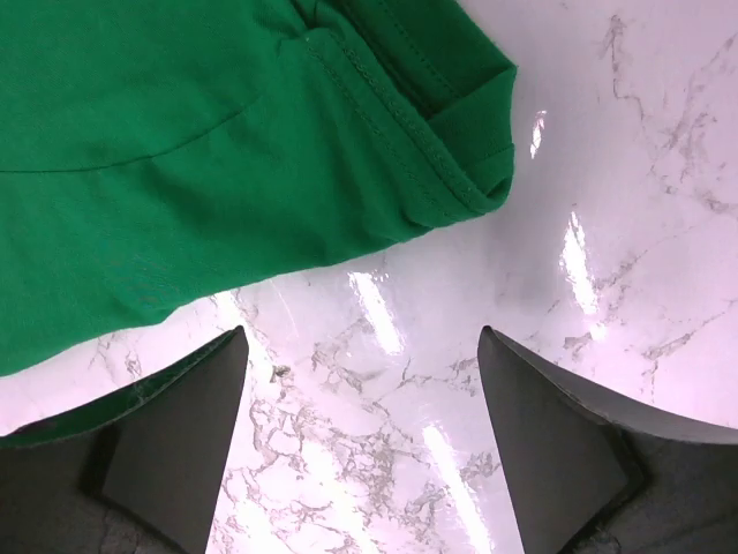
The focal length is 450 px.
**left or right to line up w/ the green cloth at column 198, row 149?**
It's left for the green cloth at column 198, row 149.

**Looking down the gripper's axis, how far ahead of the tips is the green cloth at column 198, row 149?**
5.4 cm.

